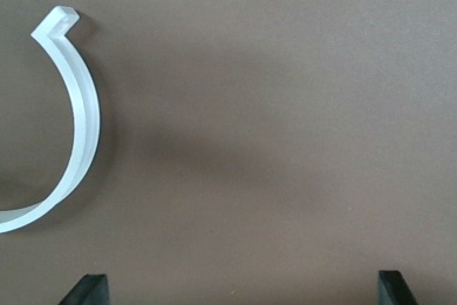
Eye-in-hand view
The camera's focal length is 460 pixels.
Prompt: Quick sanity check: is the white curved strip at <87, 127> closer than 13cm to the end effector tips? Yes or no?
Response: no

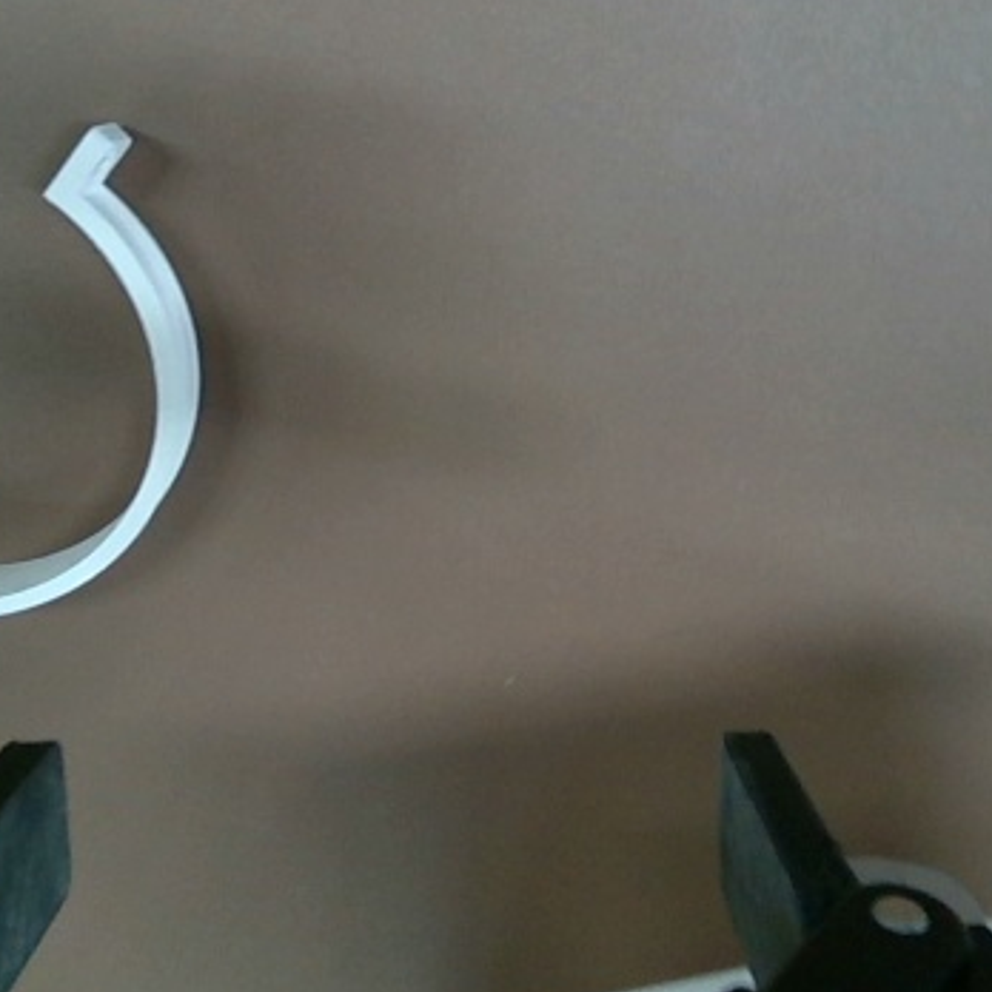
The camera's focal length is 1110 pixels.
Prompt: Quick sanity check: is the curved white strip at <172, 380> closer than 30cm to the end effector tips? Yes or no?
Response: yes

